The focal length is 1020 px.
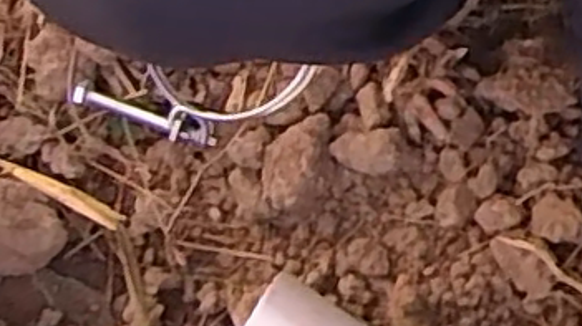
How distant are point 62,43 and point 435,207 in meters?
0.196

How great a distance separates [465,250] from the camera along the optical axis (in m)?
0.480

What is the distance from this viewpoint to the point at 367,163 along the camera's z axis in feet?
1.544

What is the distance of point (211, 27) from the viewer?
0.910ft

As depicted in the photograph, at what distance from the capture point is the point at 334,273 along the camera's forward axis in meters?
0.490

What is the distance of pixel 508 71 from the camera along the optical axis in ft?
1.564

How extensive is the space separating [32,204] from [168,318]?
86mm

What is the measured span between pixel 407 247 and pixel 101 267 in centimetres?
15.8

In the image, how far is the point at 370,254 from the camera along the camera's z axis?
481mm

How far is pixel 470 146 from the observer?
482 millimetres

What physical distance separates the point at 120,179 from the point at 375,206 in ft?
0.429

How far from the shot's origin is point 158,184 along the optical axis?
1.664ft

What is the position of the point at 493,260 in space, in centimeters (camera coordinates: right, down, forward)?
(9.4, 4.5, 47.5)

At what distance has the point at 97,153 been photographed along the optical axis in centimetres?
51.5

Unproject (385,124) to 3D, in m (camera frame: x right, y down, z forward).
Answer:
(0.044, -0.018, 0.478)

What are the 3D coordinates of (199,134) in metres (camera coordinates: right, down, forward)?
(-0.043, -0.013, 0.483)

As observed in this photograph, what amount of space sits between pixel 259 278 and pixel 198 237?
3.7cm

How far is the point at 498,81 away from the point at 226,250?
0.157 meters
